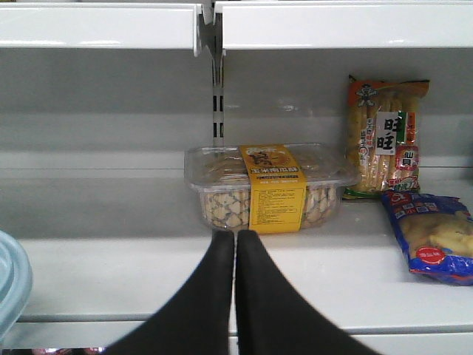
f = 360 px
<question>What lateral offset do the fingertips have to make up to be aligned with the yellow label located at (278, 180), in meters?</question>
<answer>About 0.058m to the right, I think.</answer>
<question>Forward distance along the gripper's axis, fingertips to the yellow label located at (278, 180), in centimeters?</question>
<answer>Still 33.1cm.</answer>
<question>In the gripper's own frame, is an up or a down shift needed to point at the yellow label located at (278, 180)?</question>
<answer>Move down.</answer>
